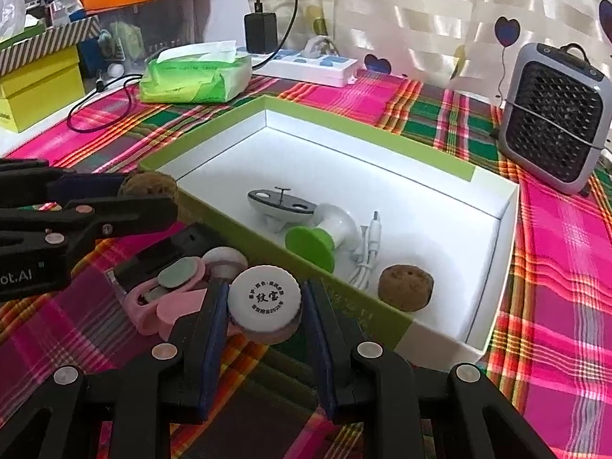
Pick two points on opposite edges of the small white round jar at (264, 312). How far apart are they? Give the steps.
Actual span ≈ 2.9 cm
Opposite edges: (264, 264), (264, 344)
Span in pixels = 344 - 264 = 80 px
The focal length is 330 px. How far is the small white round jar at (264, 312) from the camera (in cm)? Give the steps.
Distance from the camera = focal length · actual span / span in pixels = 330 · 2.9 / 80 = 12.0 cm
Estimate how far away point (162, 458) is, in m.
0.047
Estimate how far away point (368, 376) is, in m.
0.070
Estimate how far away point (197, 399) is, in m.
0.065
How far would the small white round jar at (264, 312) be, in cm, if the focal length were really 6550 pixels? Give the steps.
Distance from the camera = focal length · actual span / span in pixels = 6550 · 2.9 / 80 = 237.4 cm
